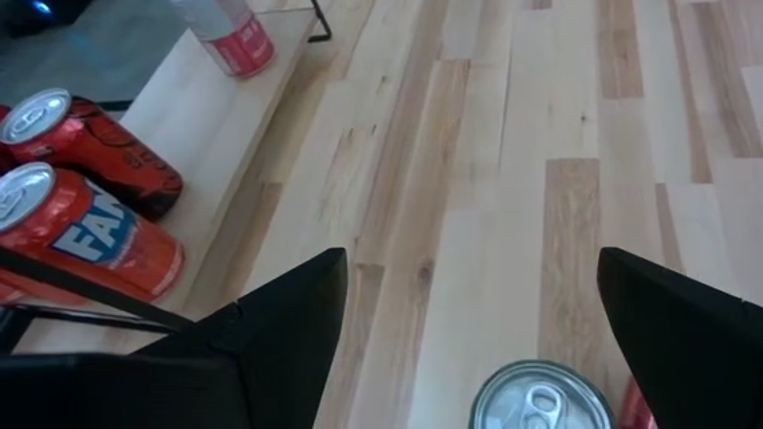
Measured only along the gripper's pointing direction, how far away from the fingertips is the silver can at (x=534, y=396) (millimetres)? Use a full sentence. Only counting the approach direction, the silver can at (x=534, y=396) is forward of the fingertip plane by 46 millimetres.
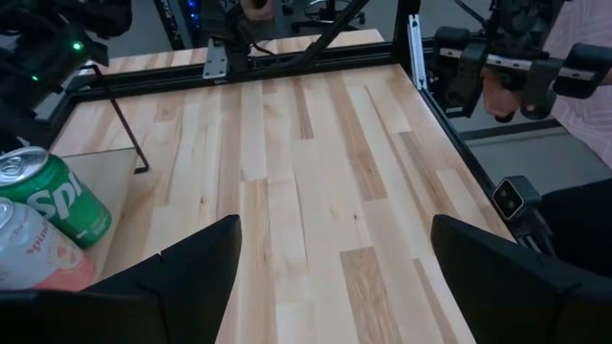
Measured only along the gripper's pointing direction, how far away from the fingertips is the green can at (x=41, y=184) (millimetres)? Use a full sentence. Only counting the approach direction, the green can at (x=41, y=184) is forward of the fingertip plane by 180 millimetres.
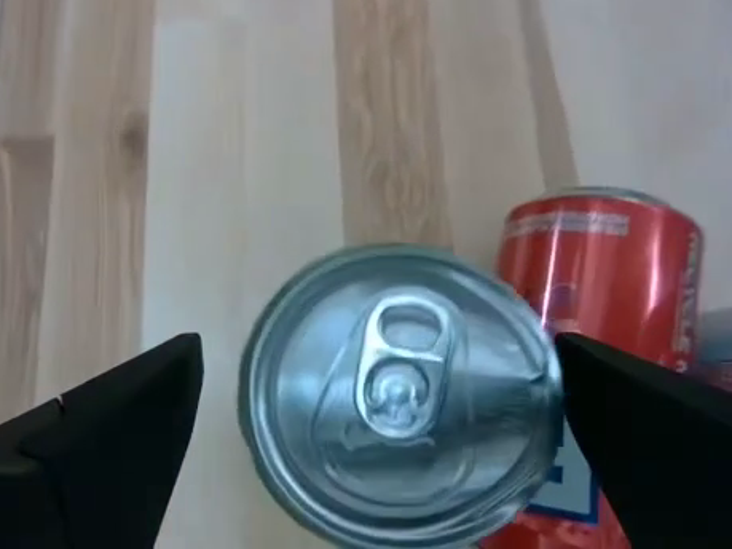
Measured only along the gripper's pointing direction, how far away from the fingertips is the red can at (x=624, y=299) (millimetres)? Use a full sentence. Only counting the approach direction, the red can at (x=624, y=299) is forward of the fingertip plane by 40 millimetres.
